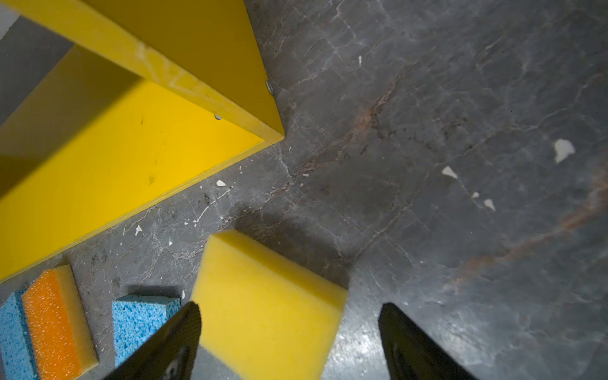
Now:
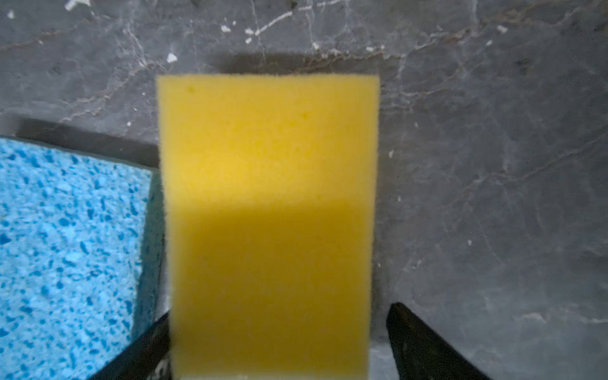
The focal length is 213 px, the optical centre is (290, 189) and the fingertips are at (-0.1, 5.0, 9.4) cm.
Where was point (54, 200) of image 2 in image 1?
[137, 325]
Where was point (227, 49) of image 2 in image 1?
[188, 232]
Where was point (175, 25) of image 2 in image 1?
[169, 228]
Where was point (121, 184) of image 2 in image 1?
[156, 313]
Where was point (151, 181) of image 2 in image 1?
[166, 309]
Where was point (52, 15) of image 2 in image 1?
[131, 239]
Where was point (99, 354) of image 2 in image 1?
out of view
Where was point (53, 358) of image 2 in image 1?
out of view
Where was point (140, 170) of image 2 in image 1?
[161, 305]
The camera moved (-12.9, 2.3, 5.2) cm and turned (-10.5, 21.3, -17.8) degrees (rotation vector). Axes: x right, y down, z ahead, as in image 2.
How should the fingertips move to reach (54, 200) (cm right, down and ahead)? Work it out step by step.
In image 1: (137, 325)
Lens distortion: small
Without the rotation = (137, 325) rotated by (10.5, -21.3, 17.8) degrees = (-59, 242)
Parallax in x = -59 − 54 = -113 px
Pixels from centre = -59 − 290 = -349 px
Depth = (focal length × move right − pixels from centre × move ahead) / parallax = (213 × (-12.9) − (-349) × 5.2) / (-113) = (-2747.7 − (-1814.8)) / (-113) = -932.9 / (-113) = 8.3 cm
Right of the camera = (x − centre x) × depth / focal length = (54 − 290) × 8.3 / 213 = -9.2 cm
Down from the camera = (y − centre y) × depth / focal length = (200 − 189) × 8.3 / 213 = 0.4 cm
From the fingertips = (right, down, depth) − fingertips = (-9.2, 0.4, 8.3) − (-0.1, 5.0, 9.4) = (-9.1, -4.6, -1.1) cm
Between the fingers? no
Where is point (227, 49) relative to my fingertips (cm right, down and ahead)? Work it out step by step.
In image 1: (188, 232)
Lens distortion: small
Without the rotation = (188, 232) rotated by (10.5, -21.3, 17.8) degrees = (60, 141)
Parallax in x = 60 − 227 = -167 px
Pixels from centre = 60 − 290 = -230 px
Depth = (focal length × move right − pixels from centre × move ahead) / parallax = (213 × (-12.9) − (-230) × 5.2) / (-167) = (-2747.7 − (-1196)) / (-167) = -1551.7 / (-167) = 9.3 cm
Right of the camera ≈ -2.7 cm
Down from the camera ≈ -5.7 cm
From the fingertips = (right, down, depth) − fingertips = (-2.7, -5.7, 9.3) − (-0.1, 5.0, 9.4) = (-2.6, -10.7, -0.1) cm
Between the fingers? no
